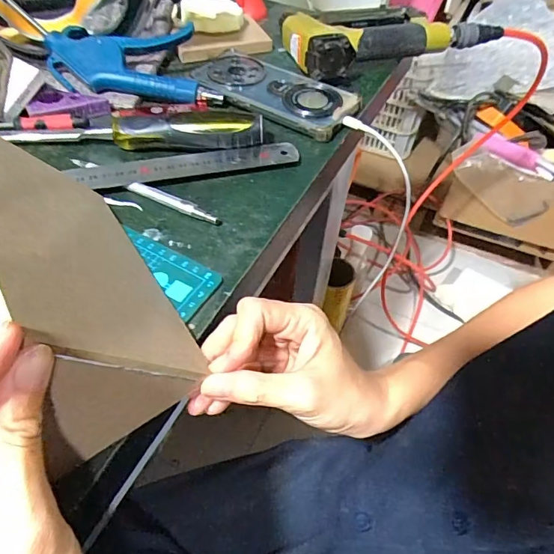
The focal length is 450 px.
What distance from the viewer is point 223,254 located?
0.325m

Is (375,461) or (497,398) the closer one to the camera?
(497,398)

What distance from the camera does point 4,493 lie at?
5.64 inches

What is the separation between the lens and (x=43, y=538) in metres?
0.142

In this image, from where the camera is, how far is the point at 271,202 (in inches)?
14.24

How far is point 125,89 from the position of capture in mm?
433

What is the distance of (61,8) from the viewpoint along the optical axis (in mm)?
468

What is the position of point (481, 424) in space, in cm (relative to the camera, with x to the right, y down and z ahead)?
(12.9, 9.3, 28.6)

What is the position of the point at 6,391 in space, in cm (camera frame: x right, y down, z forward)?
(-8.9, 3.8, 14.9)

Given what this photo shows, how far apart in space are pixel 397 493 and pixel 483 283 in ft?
3.408

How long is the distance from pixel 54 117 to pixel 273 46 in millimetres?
261

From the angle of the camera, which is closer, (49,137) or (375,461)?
(375,461)

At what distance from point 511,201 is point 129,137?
0.939 meters

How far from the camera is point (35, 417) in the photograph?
155mm

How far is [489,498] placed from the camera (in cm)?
26.5

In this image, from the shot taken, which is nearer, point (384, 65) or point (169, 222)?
point (169, 222)

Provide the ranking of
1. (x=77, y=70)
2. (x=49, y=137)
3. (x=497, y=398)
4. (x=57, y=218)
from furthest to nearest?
(x=77, y=70)
(x=49, y=137)
(x=497, y=398)
(x=57, y=218)

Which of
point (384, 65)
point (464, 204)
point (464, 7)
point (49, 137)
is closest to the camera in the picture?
point (49, 137)

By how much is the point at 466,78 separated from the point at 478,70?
1.17 inches

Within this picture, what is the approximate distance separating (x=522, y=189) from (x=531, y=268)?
0.360 m

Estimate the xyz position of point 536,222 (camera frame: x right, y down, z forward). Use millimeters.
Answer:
(614, -128, 1071)

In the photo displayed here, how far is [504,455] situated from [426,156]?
1385mm

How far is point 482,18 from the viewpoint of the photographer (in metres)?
1.119
